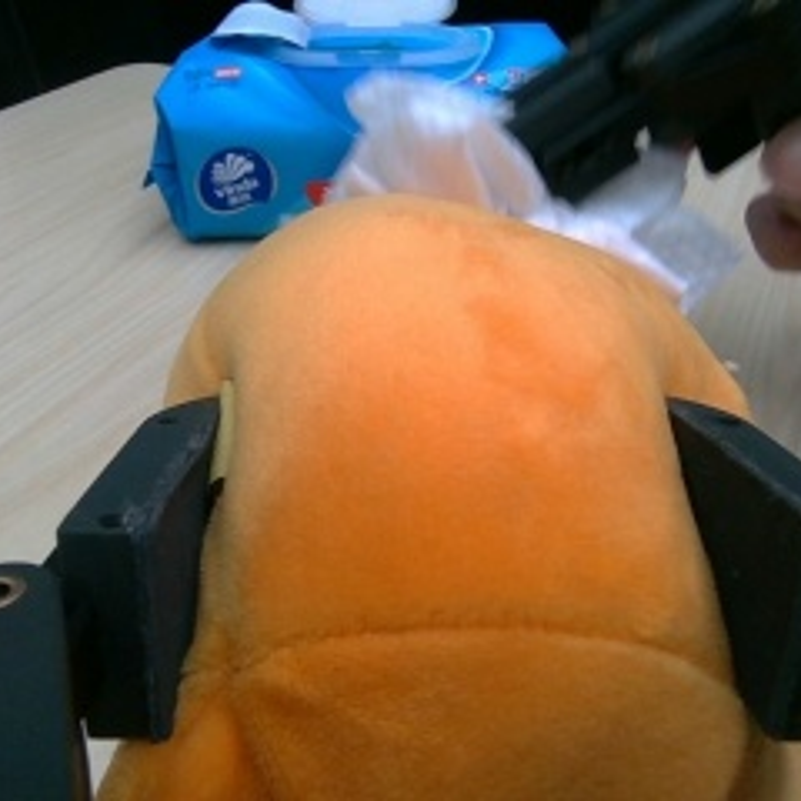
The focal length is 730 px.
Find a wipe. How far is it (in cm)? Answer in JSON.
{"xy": [435, 148], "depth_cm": 14.8}
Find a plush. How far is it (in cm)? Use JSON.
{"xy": [458, 645], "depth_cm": 7.2}
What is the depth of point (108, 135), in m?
0.473
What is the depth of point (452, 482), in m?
0.077
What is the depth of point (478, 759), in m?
0.069
